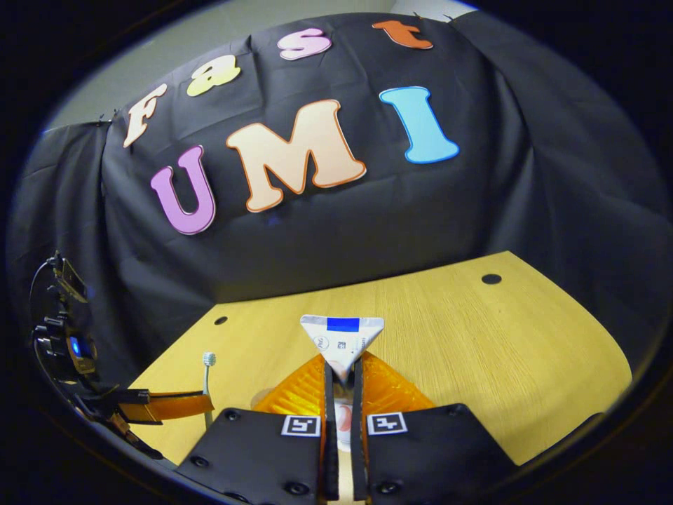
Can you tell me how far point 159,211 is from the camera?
2.162ft

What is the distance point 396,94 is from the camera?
50.8 cm

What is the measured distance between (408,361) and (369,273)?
0.39m

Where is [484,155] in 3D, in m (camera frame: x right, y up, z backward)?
(0.455, 0.347, -0.520)

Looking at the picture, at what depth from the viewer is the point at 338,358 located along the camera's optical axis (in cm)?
11.6

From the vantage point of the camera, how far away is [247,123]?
58.2 centimetres

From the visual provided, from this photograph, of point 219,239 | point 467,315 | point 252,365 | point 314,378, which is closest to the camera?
point 314,378

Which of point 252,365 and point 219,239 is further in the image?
point 219,239

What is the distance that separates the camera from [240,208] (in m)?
0.67

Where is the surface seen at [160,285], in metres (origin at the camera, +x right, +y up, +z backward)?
(-0.735, -0.149, -0.708)

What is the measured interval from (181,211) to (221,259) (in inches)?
10.01

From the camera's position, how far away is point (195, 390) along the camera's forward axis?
0.34m

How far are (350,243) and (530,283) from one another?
1.658 ft

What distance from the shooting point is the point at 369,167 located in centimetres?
59.8

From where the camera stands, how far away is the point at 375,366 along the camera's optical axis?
0.11m

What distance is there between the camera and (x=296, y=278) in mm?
716

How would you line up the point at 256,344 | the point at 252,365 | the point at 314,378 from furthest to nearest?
1. the point at 256,344
2. the point at 252,365
3. the point at 314,378

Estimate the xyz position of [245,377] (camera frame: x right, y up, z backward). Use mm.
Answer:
(-196, -297, -375)

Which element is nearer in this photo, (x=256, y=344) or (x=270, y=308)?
(x=256, y=344)

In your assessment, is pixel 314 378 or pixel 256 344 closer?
pixel 314 378

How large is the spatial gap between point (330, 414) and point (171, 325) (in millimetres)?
1041

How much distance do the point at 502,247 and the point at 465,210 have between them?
0.20m

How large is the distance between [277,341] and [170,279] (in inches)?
23.72
